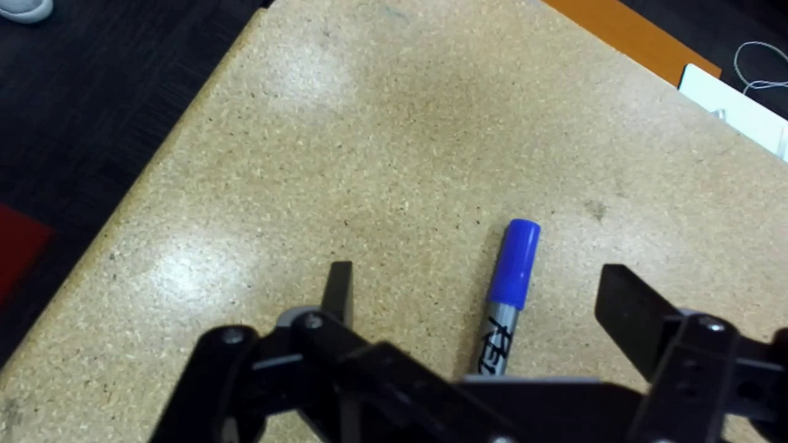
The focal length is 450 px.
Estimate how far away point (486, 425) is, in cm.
7.4
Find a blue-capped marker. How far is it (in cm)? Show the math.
Location: (507, 293)
Opposite edges: (488, 293), (524, 302)
Size in pixels = sqrt((524 - 488)**2 + (302 - 293)**2) = 37 px
Actual size ~ 1.8 cm
Distance = focal length * actual size / size in pixels = 450 * 1.8 / 37 = 21.9 cm
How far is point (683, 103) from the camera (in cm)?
30.0
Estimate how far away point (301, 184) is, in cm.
22.8
